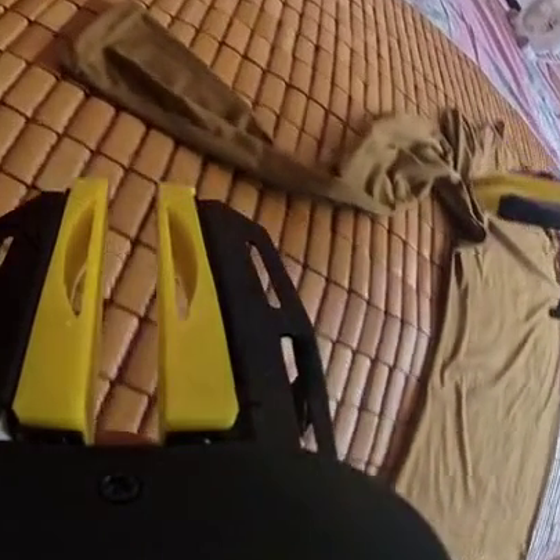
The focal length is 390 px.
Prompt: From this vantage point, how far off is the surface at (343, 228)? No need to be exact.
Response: 33 cm.

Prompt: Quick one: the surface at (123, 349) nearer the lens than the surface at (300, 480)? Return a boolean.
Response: False

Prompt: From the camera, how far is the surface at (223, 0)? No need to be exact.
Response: 30 cm.

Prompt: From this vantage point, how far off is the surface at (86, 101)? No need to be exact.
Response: 21 cm.

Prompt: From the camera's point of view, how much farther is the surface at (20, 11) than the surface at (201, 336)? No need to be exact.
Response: 11 cm.

